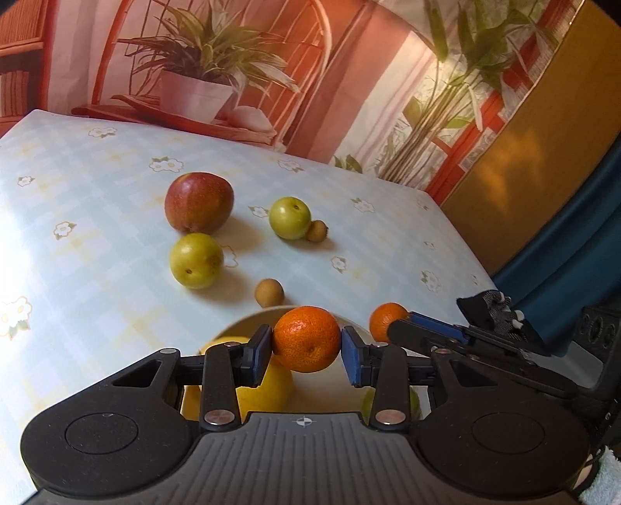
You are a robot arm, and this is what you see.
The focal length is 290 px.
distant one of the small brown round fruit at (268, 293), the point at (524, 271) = point at (524, 271)
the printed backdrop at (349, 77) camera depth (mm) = 474
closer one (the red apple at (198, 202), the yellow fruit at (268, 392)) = yellow fruit
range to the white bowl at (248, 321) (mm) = 213
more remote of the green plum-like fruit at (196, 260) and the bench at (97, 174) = bench
